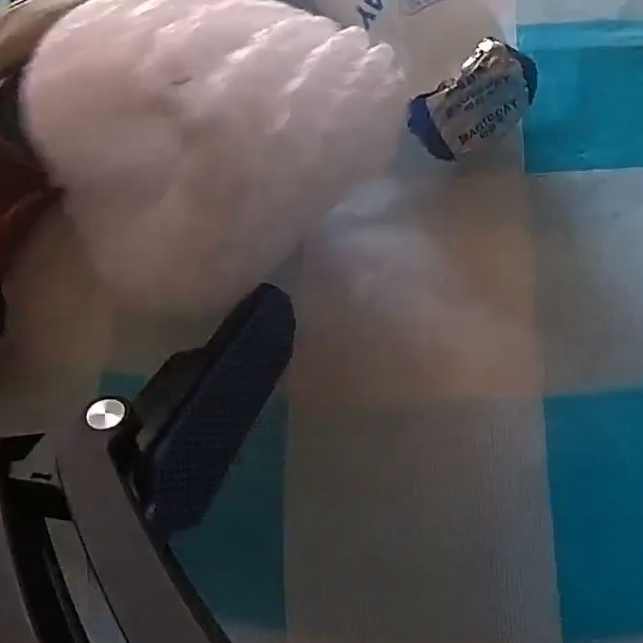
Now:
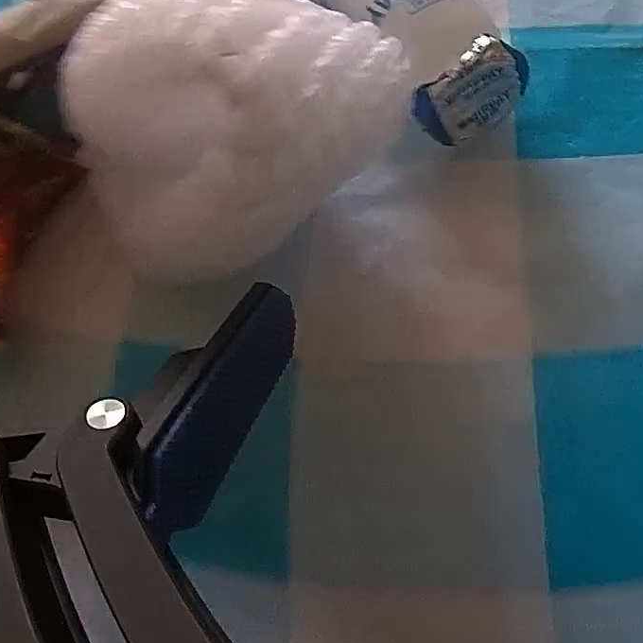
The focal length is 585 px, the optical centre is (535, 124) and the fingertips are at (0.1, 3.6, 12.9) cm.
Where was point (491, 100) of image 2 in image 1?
[496, 110]
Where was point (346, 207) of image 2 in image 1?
[337, 229]
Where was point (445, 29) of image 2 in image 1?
[444, 33]
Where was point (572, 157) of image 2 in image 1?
[586, 170]
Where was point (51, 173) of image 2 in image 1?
[30, 189]
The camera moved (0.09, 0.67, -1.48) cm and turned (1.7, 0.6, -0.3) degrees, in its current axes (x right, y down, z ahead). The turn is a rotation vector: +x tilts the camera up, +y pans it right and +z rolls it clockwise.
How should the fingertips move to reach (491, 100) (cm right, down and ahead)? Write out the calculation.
In image 1: (496, 110)
Lens distortion: small
With the camera's turn undone = (496, 110) rotated by (-1.7, -0.6, 0.3) degrees = (490, 127)
Shift in y = 127 − 100 = 27 px
Pixels from centre = 127 − 124 = 3 px
Depth = (focal length × move down − pixels from centre × move ahead) / shift = (585 × 0.67 − 3 × (-1.48)) / 27 = (391.95 − (-4.44)) / 27 = 396.39 / 27 = 14.7 cm
Right of the camera = (x − centre x) × depth / focal length = (491 − 535) × 14.7 / 585 = -1.1 cm
Down from the camera = (y − centre y) × depth / focal length = (100 − 124) × 14.7 / 585 = -0.6 cm
From the fingertips = (right, down, depth) − fingertips = (-1.1, -0.6, 14.7) − (0.1, 3.6, 12.9) = (-1.2, -4.2, 1.8) cm
Between the fingers? no
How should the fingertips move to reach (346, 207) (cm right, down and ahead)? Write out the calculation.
In image 1: (337, 229)
Lens distortion: small
With the camera's turn undone = (337, 229) rotated by (-1.7, -0.6, 0.3) degrees = (328, 246)
Shift in y = 246 − 207 = 39 px
Pixels from centre = 246 − 124 = 122 px
Depth = (focal length × move down − pixels from centre × move ahead) / shift = (585 × 0.67 − 122 × (-1.48)) / 39 = (391.95 − (-180.56)) / 39 = 572.51 / 39 = 14.7 cm
Right of the camera ≈ -5.0 cm
Down from the camera ≈ 2.2 cm
From the fingertips = (right, down, depth) − fingertips = (-5.0, 2.2, 14.7) − (0.1, 3.6, 12.9) = (-5.1, -1.4, 1.8) cm
Between the fingers? no
